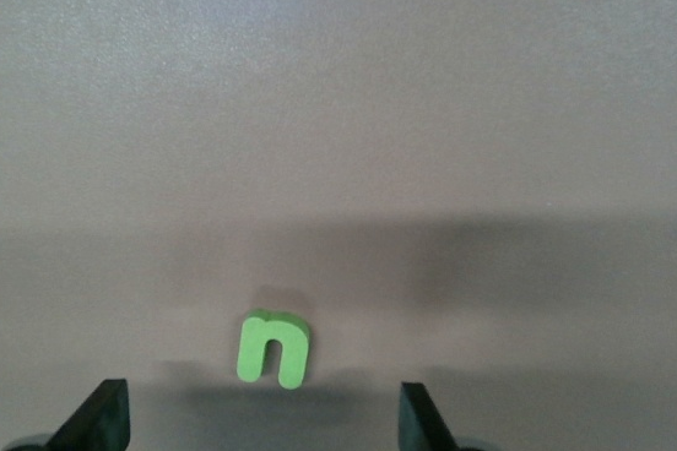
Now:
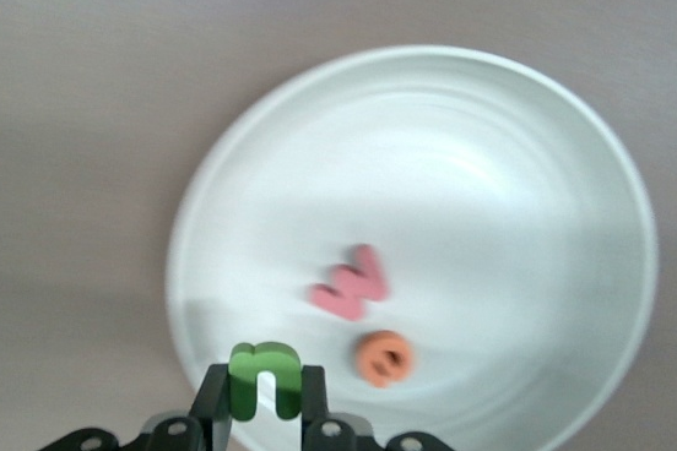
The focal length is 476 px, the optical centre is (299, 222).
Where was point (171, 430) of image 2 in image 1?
on the gripper
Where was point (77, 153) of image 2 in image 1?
out of view
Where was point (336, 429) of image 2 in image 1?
on the gripper
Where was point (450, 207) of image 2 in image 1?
out of view
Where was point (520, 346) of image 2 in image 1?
out of view
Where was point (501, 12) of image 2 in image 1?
out of view
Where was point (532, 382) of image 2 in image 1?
out of view
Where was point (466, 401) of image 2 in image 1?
out of view
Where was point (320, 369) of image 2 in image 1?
on the gripper
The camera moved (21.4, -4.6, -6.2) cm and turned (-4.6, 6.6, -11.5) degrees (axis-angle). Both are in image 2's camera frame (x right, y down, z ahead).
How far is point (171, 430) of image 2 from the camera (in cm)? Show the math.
Match in image 1: it moves with the camera, so can't triangulate
Estimated depth: about 11.6 cm
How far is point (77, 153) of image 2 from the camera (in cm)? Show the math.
Match in image 1: out of view, so can't triangulate
Estimated depth: about 20.6 cm
